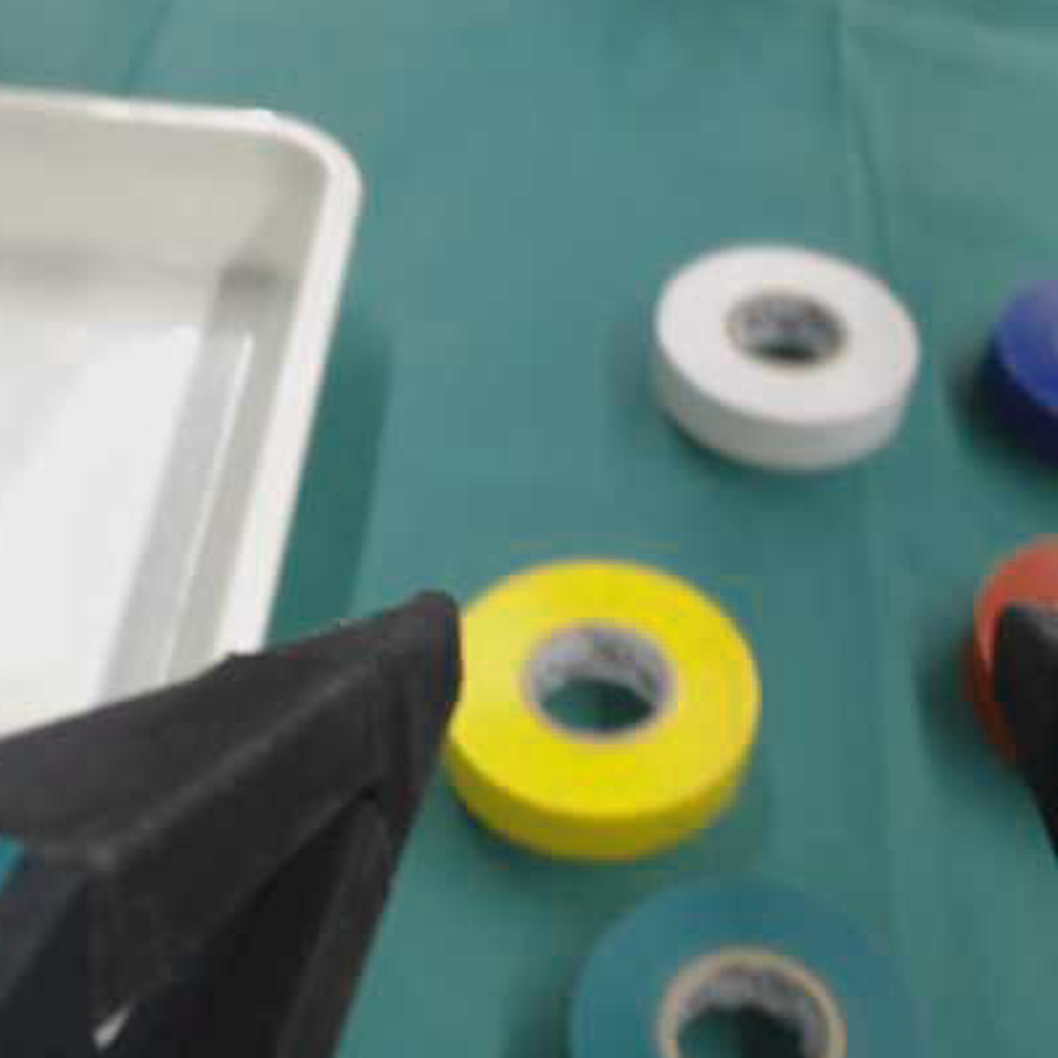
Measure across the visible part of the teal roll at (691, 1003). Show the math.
True span ~ 6.8 cm
Endpoints: (573, 1005), (910, 1001)
Span in the image = sqrt((910 - 573)**2 + (1005 - 1001)**2) = 337 px
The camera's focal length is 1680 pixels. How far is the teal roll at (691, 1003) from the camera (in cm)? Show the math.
Depth = focal length * true span / span in the image = 1680 * 6.8 / 337 = 33.9 cm
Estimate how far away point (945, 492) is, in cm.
47.3
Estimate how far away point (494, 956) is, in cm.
35.7
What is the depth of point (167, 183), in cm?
47.5
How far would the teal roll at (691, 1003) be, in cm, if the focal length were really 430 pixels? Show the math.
Depth = focal length * true span / span in the image = 430 * 6.8 / 337 = 8.7 cm
